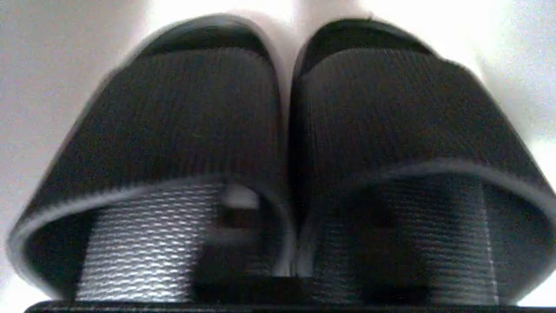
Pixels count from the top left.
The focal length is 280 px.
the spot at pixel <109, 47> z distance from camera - 0.23 meters
